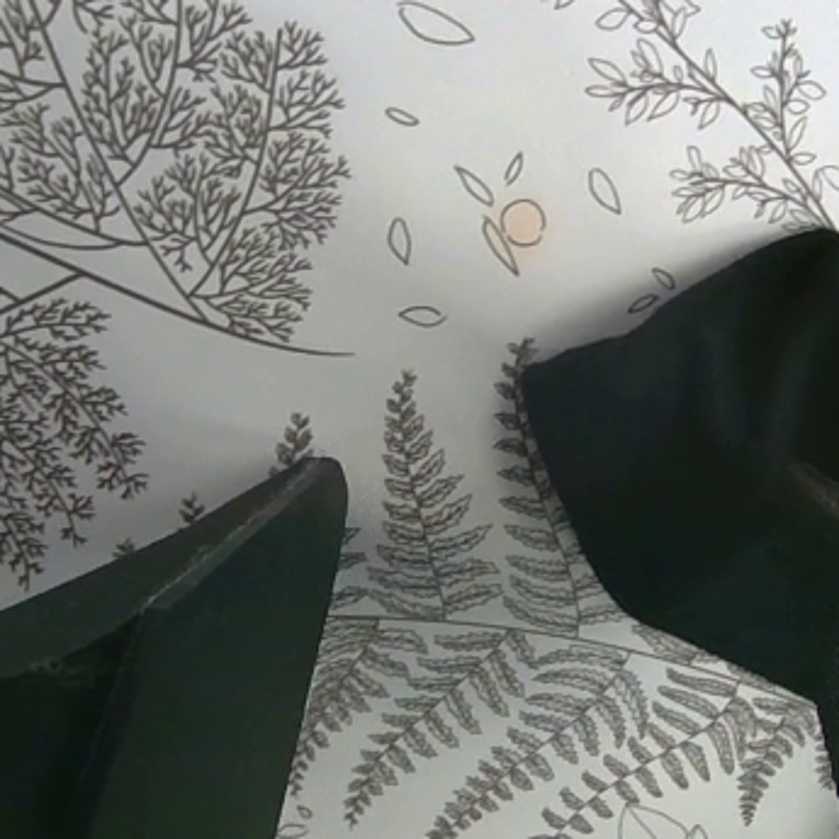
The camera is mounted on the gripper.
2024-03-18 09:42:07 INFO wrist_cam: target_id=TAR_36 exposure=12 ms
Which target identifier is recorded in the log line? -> TAR_36
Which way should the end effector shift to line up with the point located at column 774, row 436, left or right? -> right
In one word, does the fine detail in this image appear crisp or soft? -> Soft
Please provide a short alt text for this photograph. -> Two dark gripper fingers extend over a pale surface printed with line drawings of ferns and branches.
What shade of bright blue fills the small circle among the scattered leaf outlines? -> It is pale peach, not blue.
